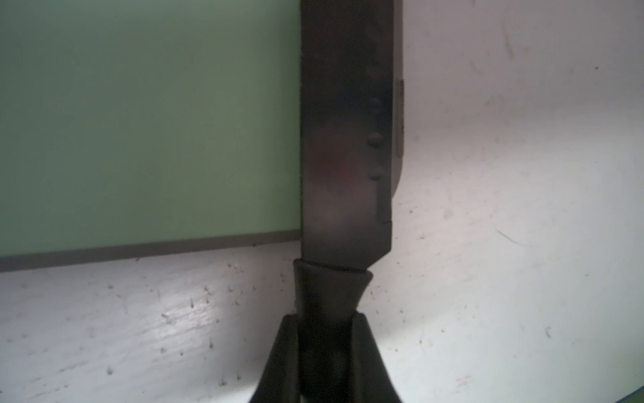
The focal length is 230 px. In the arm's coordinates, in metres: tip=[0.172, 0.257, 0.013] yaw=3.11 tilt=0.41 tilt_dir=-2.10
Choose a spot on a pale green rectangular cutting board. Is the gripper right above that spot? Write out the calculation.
Pale green rectangular cutting board: pixel (151, 93)
Where the gripper would land: (321, 330)
Offset right in the image ≈ -0.061 m
Offset up in the image ≈ 0.086 m
Image right, in the arm's axes = (cos(yaw), sin(yaw)) = (cos(3.11), sin(3.11)) = (-1.000, 0.032)
Image up, in the arm's axes = (-sin(yaw), cos(yaw)) = (-0.032, -1.000)
Move = offset right × image right + offset up × image up = -0.061 × (-1.000, 0.032) + 0.086 × (-0.032, -1.000) = (0.058, -0.088) m
Target = tip + move = (0.172, 0.257) + (0.058, -0.088) = (0.230, 0.169) m
Distance to move = √(0.058² + (-0.088)²) = 0.105 m
Lined up (within 0.02 m)? 0.105 ≥ 0.02, so no
